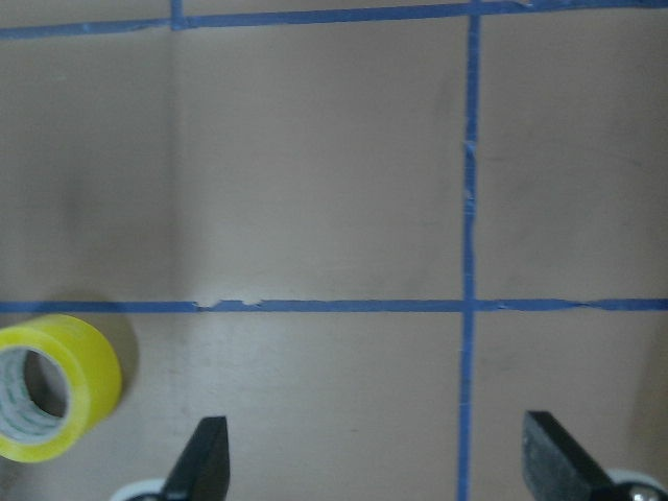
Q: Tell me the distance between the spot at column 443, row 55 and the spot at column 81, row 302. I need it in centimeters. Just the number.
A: 37.0
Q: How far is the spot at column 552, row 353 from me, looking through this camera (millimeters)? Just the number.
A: 398
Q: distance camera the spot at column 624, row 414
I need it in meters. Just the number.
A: 0.398
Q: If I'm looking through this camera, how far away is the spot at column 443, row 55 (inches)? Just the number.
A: 15.1
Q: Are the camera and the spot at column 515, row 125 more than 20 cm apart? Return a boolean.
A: True
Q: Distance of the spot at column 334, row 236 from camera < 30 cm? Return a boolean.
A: False
